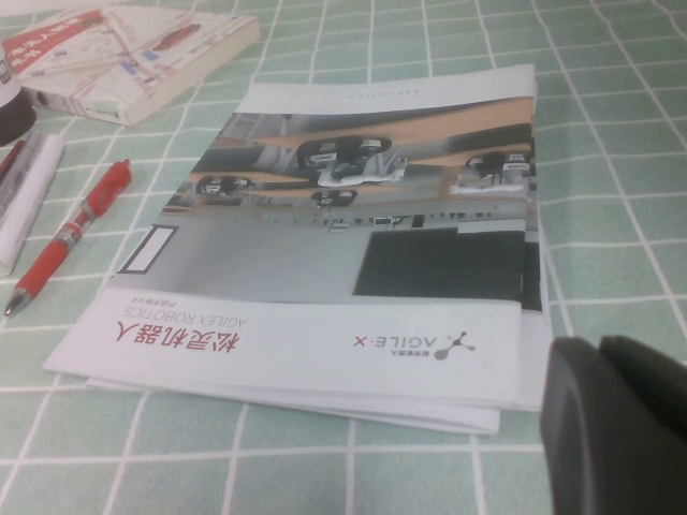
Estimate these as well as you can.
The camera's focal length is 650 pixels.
Query: Which one is closer up, the grey AgileX brochure near [354, 246] or pixel [156, 99]?
Result: grey AgileX brochure near [354, 246]
Query: Which one is closer up, pixel [294, 122] or pixel [151, 23]?
Result: pixel [294, 122]
Query: Which one is closer up, pixel [163, 394] or pixel [466, 27]?
Result: pixel [163, 394]
Query: What's the depth to pixel [260, 443], in cm? Leave out the unit.
Result: 26.7
Query: What's the depth to pixel [373, 424], in cm? Leave out the unit.
Result: 26.8
Query: I'm wondering how far pixel [156, 99] is from the grey AgileX brochure near [354, 246]. (in cm) Leave out the unit.
Result: 26.1
